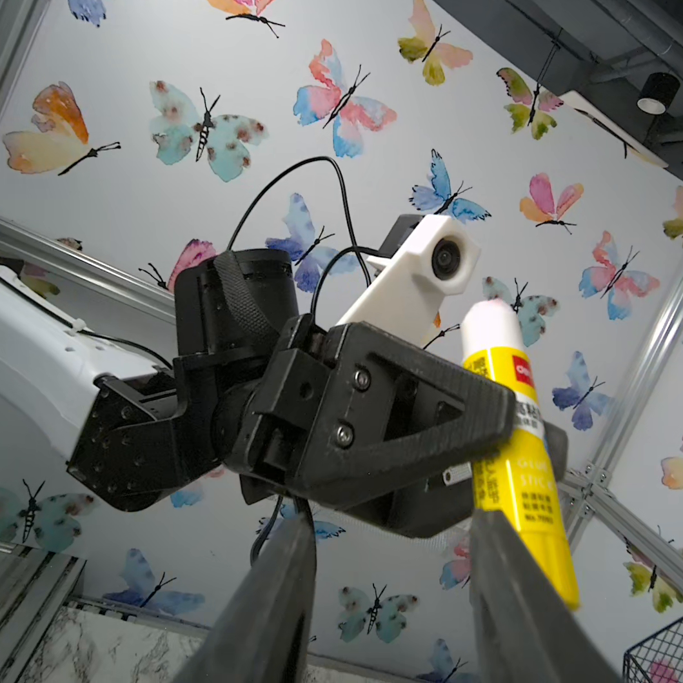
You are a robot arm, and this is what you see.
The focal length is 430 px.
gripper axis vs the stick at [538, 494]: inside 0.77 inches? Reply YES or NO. NO.
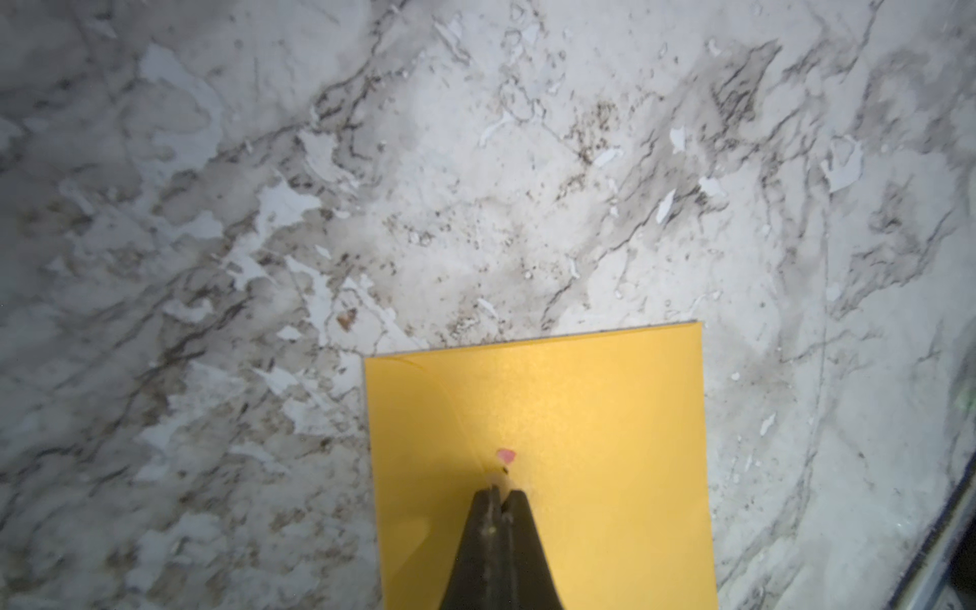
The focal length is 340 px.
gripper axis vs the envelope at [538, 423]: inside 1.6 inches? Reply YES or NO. YES.
